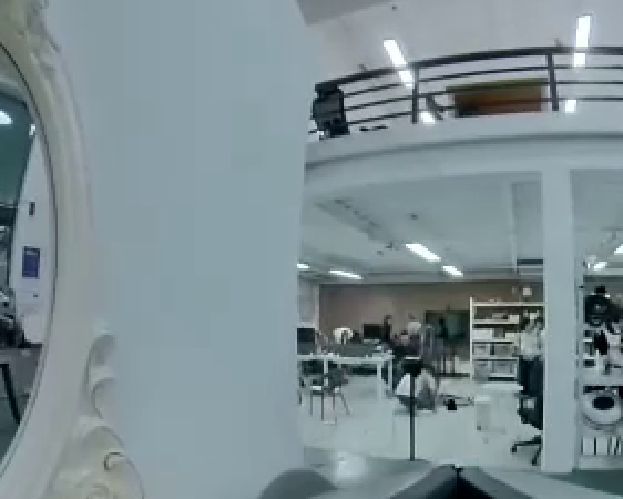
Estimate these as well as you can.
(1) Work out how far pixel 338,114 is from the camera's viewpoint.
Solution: ~357.4 cm
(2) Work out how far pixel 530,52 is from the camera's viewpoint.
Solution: ~247.4 cm
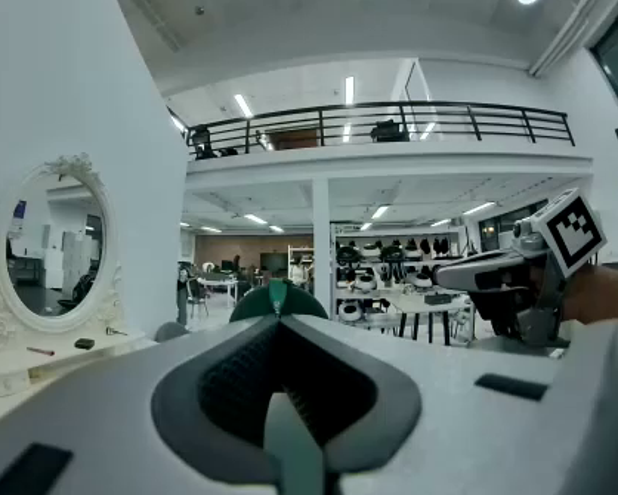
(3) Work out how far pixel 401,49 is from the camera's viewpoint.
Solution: ~299.4 cm
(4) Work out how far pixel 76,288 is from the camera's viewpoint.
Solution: ~63.9 cm
